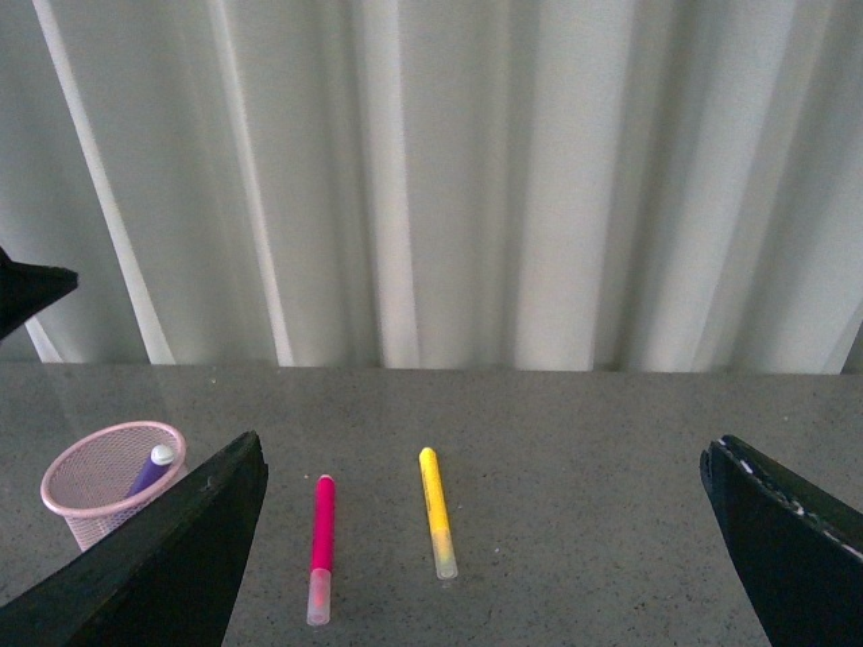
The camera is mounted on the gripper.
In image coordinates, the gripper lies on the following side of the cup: right.
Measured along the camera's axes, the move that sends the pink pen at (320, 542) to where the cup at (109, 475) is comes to 5.9 inches to the left, 2.3 inches up and 1.0 inches back.
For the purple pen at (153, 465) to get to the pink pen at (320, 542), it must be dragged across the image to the right.
